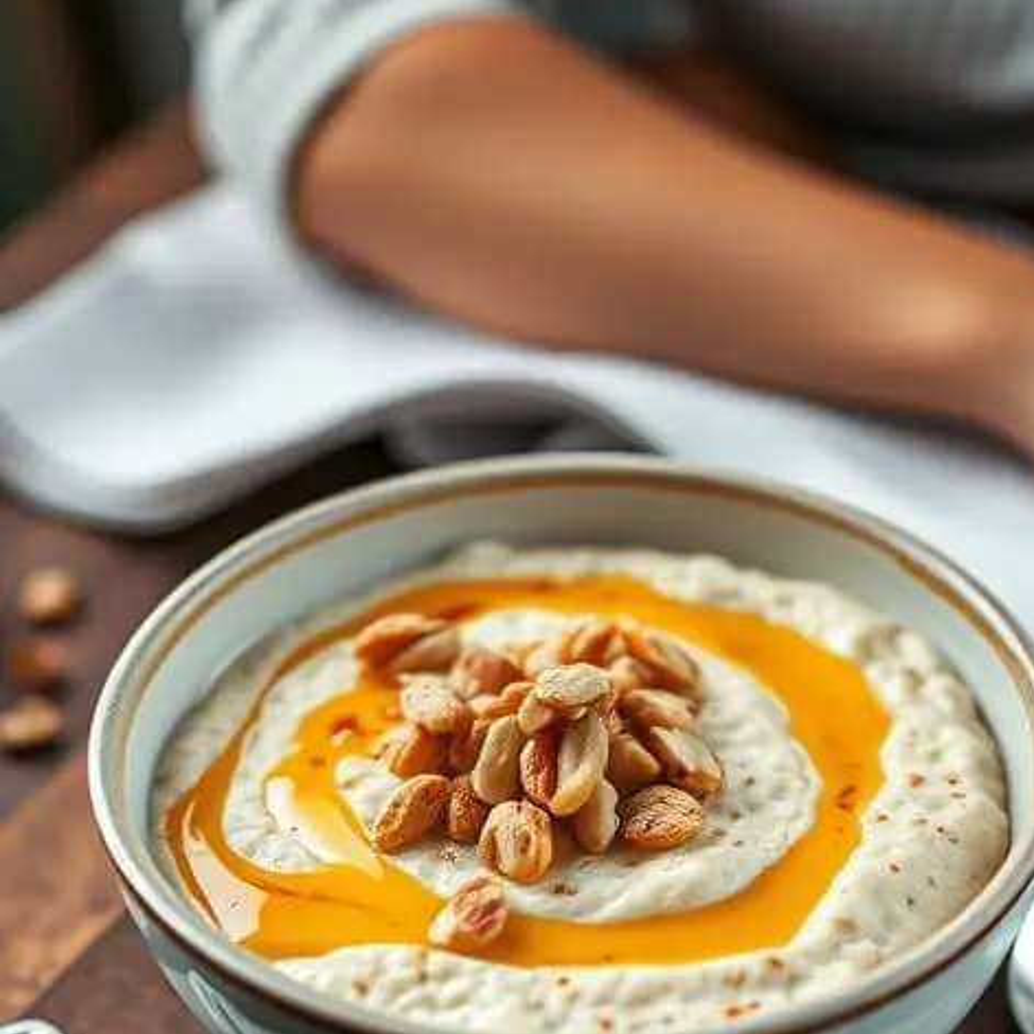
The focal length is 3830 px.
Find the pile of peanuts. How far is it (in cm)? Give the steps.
Pixel: (536, 751)
Opposite edges: (383, 756), (703, 743)
Apparent size = sqrt((703 - 383)^2 + (756 - 743)^2) = 320 px
True size: about 5.3 cm
Distance = focal length * true size / apparent size = 3830 * 5.3 / 320 = 63.4 cm
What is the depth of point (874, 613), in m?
0.688
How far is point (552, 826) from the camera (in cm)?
62.2
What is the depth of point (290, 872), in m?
0.624
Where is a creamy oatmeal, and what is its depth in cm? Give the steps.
Pixel: (585, 795)
Opposite edges: (161, 802), (1004, 789)
Apparent size = sqrt((1004 - 161)^2 + (802 - 789)^2) = 843 px
True size: about 13.9 cm
Distance = focal length * true size / apparent size = 3830 * 13.9 / 843 = 63.2 cm
